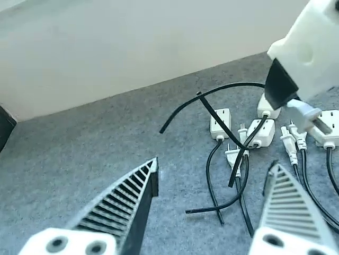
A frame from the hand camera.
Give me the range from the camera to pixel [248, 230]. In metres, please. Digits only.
0.254
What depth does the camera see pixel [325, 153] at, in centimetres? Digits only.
27.9
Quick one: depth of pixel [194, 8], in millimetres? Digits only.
426
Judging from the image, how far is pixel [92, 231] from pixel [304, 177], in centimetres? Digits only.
25.5
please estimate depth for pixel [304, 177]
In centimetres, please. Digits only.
26.6
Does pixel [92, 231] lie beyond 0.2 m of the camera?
nope
